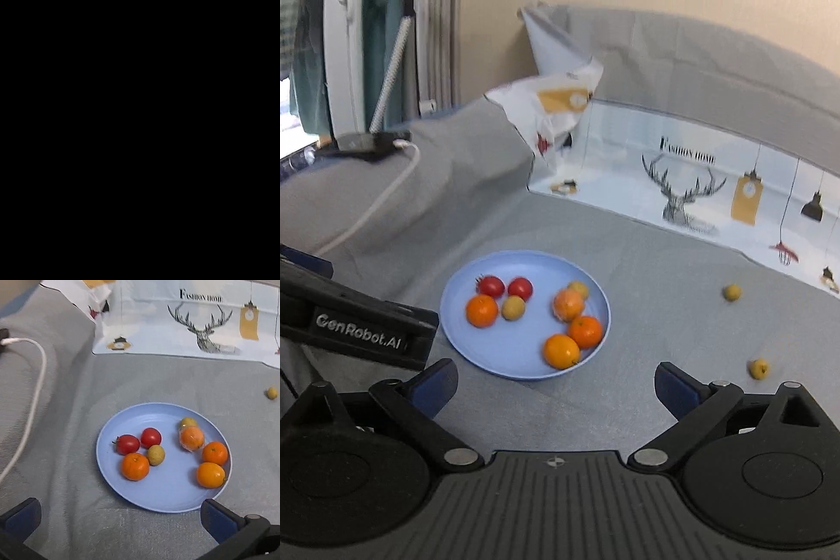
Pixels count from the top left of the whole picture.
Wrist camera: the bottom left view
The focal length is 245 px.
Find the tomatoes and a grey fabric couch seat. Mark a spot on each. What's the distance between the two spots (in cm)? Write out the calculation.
Tomatoes: pixel (127, 443), depth ≈ 34.9 cm
Grey fabric couch seat: pixel (163, 379), depth ≈ 49.5 cm
Difference in the image plane ≈ 15.3 cm
Depth difference = 49.5 - 34.9 = 14.6 cm
Total distance = √(difference in the image plane² + depth difference²) = √(15.3² + 14.6²) = 21.1 cm
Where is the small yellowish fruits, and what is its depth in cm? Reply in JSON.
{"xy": [156, 455], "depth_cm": 34.1}
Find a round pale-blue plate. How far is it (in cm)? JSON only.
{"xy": [172, 501], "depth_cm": 31.2}
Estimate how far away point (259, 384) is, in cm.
49.2
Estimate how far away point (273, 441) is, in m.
0.385
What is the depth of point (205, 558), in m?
0.066
